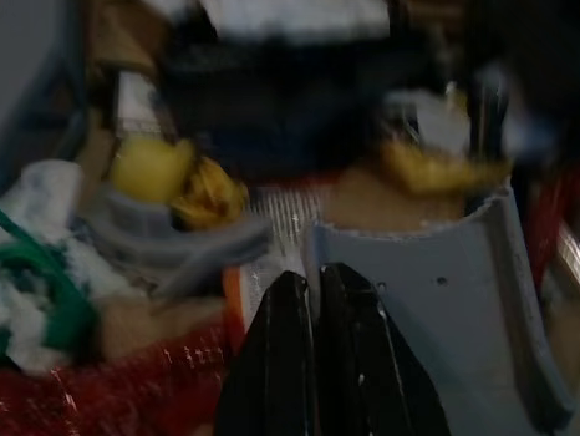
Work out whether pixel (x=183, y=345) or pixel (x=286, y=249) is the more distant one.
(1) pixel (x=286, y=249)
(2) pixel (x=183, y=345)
1
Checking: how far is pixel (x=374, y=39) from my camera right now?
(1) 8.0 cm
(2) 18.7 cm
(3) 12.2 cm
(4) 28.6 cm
2
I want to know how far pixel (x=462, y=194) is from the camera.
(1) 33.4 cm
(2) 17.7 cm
2
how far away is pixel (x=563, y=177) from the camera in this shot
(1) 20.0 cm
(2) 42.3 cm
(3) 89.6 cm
1
